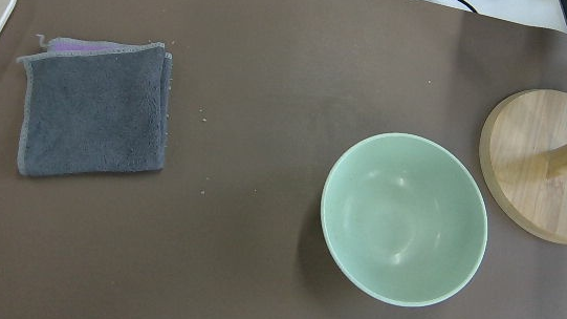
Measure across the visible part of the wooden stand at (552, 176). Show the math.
Real size ≈ 14.7 cm
Opposite edges: (552, 90), (552, 240)
Size in the image = 240 − 90 = 150 px
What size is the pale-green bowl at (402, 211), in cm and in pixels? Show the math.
Real size ≈ 13.2 cm
Opposite edges: (404, 134), (404, 305)
Size in the image = 305 − 134 = 171 px
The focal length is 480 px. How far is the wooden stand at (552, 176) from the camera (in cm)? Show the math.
Distance = focal length × real size / size in the image = 480 × 14.7 / 150 = 47.0 cm
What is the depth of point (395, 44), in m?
0.504
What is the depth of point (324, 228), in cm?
37.2
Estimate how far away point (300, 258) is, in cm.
41.8
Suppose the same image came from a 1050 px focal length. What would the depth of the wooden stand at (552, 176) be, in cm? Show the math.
Distance = focal length × real size / size in the image = 1050 × 14.7 / 150 = 102.9 cm
